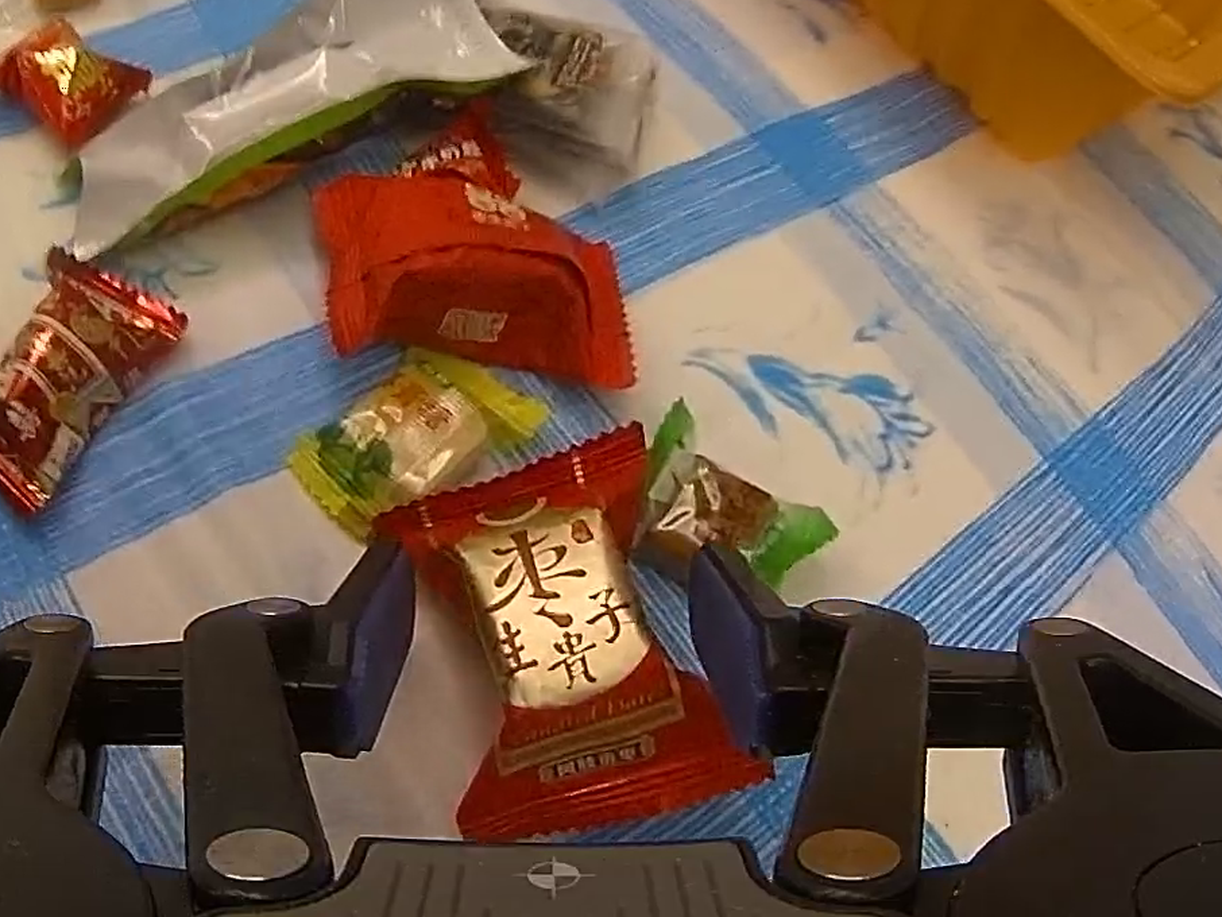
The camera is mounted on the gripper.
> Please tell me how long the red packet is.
6.2 cm
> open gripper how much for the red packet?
3.5 cm
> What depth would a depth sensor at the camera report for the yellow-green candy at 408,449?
18.6 cm
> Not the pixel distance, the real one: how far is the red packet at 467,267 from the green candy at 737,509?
6.9 cm
